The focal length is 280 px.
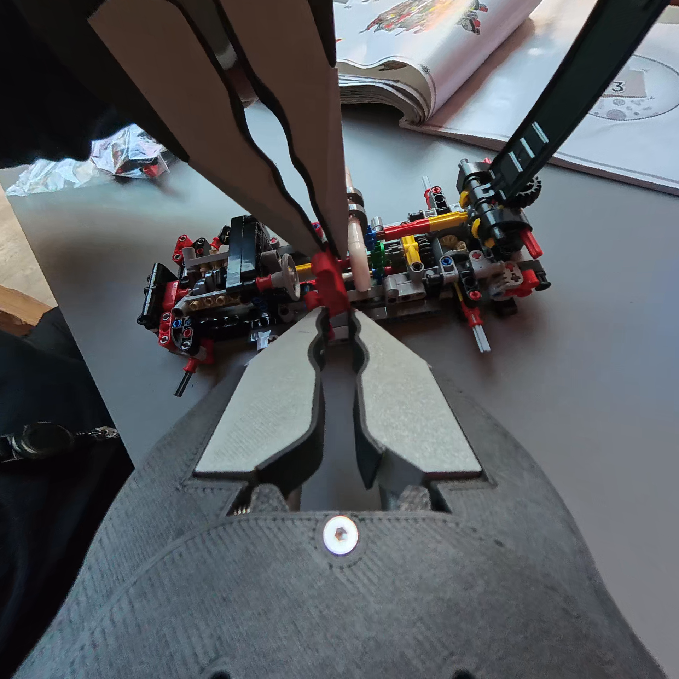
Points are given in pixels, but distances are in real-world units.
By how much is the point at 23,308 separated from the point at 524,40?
125.6 centimetres

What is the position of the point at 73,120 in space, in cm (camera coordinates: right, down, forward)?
(-17.2, -14.2, 18.4)

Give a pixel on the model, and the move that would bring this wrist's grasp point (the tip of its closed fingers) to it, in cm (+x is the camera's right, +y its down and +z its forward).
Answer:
[404,272], offset (4.0, -2.7, 2.1)

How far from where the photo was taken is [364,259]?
12.7 centimetres

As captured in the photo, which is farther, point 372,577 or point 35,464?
point 35,464

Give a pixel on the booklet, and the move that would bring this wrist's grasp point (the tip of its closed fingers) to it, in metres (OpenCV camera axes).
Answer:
(459, 55), offset (0.097, -0.214, 0.075)

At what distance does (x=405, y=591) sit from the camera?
4.3 centimetres

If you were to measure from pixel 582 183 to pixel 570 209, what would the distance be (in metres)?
0.027

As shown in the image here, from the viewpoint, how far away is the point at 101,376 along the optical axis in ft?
0.654

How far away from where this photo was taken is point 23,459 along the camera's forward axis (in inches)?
7.00

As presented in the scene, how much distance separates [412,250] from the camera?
0.164 meters

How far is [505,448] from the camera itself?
70 mm

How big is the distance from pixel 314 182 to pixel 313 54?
1.43 inches

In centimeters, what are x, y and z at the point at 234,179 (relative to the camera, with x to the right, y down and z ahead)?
(-3.8, -5.8, 10.4)

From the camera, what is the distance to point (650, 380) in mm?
141

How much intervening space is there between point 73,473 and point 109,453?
24mm

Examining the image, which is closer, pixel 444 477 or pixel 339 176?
pixel 444 477

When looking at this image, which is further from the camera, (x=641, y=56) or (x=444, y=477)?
(x=641, y=56)

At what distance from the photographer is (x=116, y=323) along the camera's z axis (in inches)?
8.54

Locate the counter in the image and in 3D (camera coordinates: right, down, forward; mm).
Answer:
[551, 386], at (110, 24, 148)

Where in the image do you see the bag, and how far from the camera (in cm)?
(110,161), 27.2 cm
